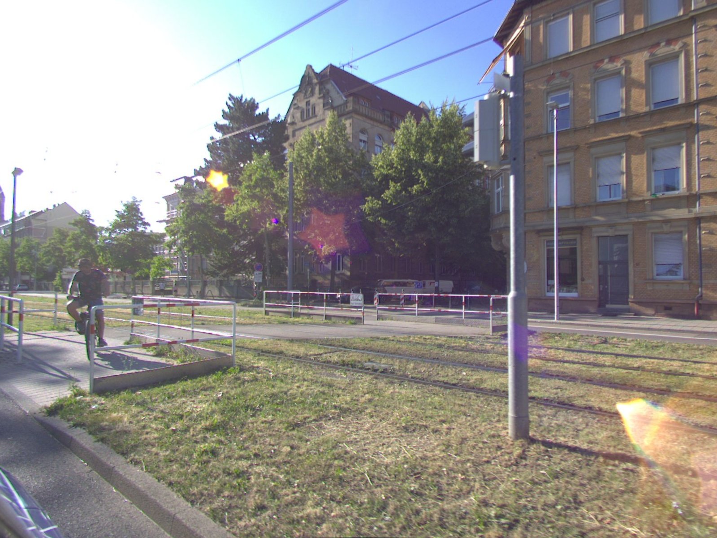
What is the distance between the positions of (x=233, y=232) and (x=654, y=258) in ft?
126

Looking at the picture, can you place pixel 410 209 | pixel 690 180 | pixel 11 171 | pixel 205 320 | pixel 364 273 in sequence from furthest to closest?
1. pixel 364 273
2. pixel 410 209
3. pixel 690 180
4. pixel 205 320
5. pixel 11 171

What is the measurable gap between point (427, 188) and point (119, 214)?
127ft

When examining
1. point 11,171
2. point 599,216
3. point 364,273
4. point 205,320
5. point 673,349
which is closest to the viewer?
point 673,349

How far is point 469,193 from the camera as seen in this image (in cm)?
2829

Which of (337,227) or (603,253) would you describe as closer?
(603,253)

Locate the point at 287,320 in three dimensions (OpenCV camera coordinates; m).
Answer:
(-2.59, 1.84, 16.44)

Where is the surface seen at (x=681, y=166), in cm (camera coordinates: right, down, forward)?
(1366, -421, 1864)

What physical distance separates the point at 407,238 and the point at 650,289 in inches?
513

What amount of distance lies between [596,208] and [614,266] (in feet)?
9.02

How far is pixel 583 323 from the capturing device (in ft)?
56.0

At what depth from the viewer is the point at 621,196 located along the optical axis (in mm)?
20322

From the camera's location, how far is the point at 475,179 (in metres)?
28.6

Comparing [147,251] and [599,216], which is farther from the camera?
[147,251]

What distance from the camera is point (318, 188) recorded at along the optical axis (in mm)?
33244

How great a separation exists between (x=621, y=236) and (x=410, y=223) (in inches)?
456

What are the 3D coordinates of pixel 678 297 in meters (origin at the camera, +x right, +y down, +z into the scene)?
(13.44, 1.14, 18.56)

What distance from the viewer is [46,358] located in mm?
8303

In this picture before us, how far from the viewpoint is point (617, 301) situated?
66.8 feet

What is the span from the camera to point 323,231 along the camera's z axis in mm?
32703

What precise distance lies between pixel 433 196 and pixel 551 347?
58.3 ft

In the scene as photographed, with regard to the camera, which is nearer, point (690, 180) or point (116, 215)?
point (690, 180)

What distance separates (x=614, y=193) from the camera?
21.0 m
